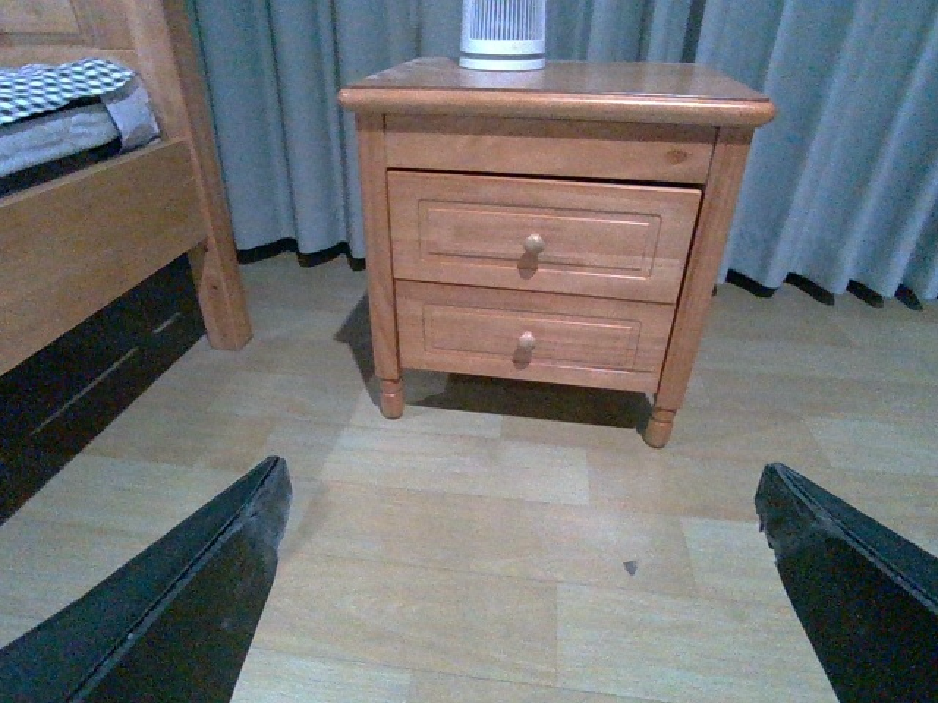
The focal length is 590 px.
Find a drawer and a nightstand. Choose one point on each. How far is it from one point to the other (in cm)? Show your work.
Drawer: at (604, 240), depth: about 69.7 cm
Nightstand: at (548, 208), depth: about 68.8 cm
Offset in the image plane: about 7.7 cm
Depth offset = 69.7 - 68.8 = 0.9 cm
Distance = sqrt(offset in the image plane^2 + depth offset^2) = sqrt(7.7^2 + 0.9^2) = 7.8 cm
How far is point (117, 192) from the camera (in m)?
0.734
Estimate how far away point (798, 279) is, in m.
1.404
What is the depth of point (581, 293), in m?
0.735
